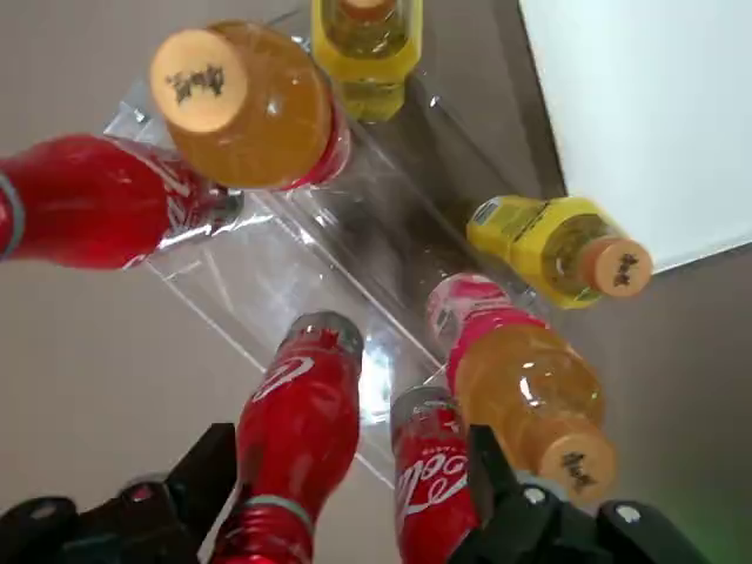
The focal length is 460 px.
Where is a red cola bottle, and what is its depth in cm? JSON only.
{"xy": [87, 200], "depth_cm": 14.1}
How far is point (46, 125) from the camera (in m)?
0.41
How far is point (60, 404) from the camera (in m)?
0.47
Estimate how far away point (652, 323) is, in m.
0.46
